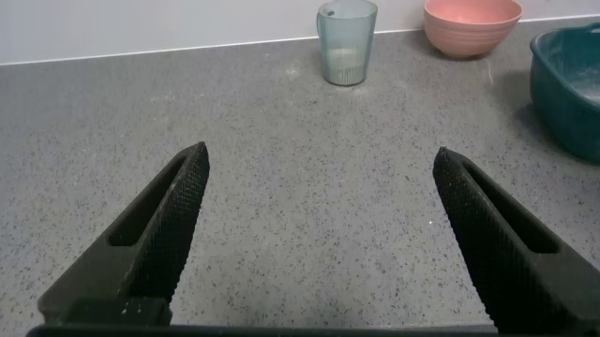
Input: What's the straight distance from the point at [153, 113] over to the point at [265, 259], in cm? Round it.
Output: approx 33 cm
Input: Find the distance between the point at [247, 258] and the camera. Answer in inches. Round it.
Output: 11 in from the camera.
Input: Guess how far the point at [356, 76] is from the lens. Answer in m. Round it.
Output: 0.47 m.
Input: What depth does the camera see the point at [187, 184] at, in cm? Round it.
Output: 10 cm.
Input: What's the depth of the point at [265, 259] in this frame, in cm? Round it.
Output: It's roughly 29 cm from the lens.
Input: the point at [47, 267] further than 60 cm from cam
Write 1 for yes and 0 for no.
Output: 0
